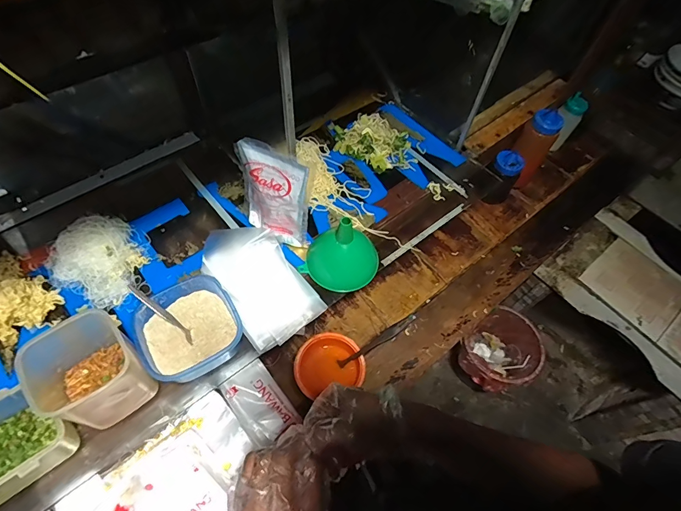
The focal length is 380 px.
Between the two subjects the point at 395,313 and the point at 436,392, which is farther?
the point at 436,392

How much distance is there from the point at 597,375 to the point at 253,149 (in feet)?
5.58

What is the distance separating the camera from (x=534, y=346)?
1412 millimetres

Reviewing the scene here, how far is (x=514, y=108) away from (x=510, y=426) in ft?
3.92

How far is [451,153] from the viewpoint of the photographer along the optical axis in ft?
2.48

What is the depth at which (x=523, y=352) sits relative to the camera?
1460 mm

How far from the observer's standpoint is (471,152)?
2.532ft

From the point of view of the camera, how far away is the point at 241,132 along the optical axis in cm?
73.4

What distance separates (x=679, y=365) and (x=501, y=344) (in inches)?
21.70

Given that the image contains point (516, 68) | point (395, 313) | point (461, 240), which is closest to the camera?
point (395, 313)

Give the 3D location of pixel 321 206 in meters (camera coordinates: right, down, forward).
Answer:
(-0.033, -0.084, 0.660)

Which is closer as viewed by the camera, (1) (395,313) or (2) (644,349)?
(1) (395,313)

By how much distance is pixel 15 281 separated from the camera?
52.9 cm

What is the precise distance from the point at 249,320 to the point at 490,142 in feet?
1.99

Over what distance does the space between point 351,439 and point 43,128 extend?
67.4 centimetres

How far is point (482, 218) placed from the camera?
2.784 ft

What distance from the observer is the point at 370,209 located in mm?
662

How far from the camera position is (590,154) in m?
1.02

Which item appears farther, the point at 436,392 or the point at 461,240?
the point at 436,392

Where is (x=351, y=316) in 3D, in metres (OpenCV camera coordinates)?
(0.020, 0.111, 0.703)

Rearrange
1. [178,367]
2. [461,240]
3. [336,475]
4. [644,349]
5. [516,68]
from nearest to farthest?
[336,475]
[178,367]
[461,240]
[516,68]
[644,349]

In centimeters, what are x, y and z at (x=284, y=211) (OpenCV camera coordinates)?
(-8.1, -6.3, 55.7)

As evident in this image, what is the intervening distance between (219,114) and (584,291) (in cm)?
111.1
